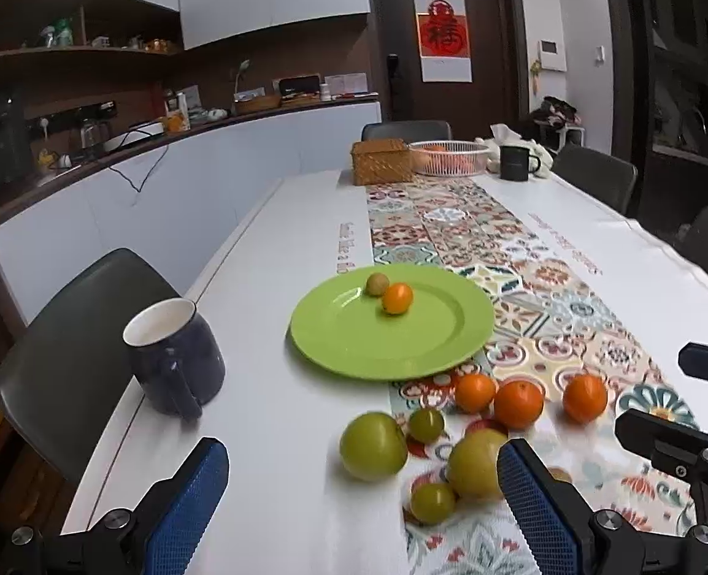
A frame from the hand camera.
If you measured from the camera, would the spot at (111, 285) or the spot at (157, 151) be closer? spot at (111, 285)
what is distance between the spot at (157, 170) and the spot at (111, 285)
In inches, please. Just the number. 39.6
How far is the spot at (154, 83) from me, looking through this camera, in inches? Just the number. 73.5
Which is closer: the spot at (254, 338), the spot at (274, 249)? spot at (254, 338)
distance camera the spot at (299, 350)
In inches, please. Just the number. 15.6
